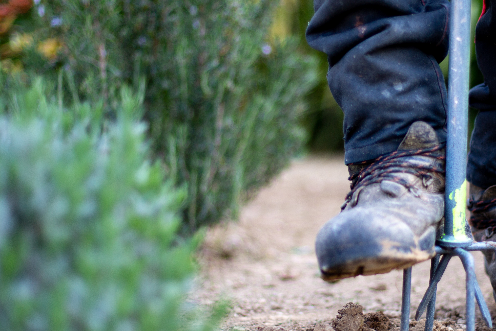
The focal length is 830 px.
How far is the boot lace @ 396,170 from where the picture was taken, in inches? A rough figure will do. Tell me briefly. Maybe 34 inches.
I'd like to know the width of the hiking boot @ 388,212. Answer in inches. A rough figure will do. Tell me briefly. Around 4 inches across.
